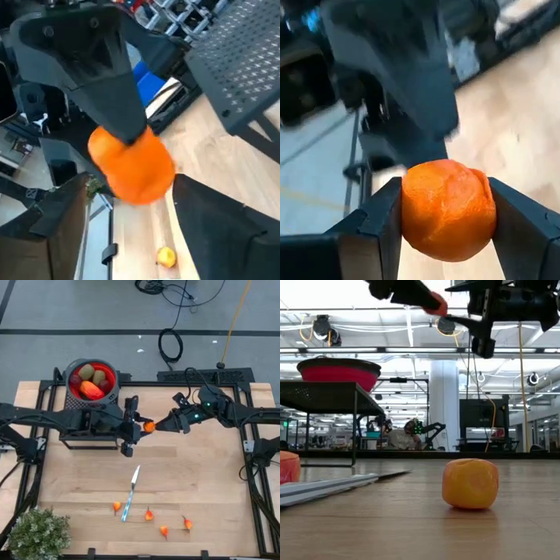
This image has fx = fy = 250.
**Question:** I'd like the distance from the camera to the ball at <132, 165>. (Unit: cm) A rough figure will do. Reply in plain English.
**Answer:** Around 11 cm.

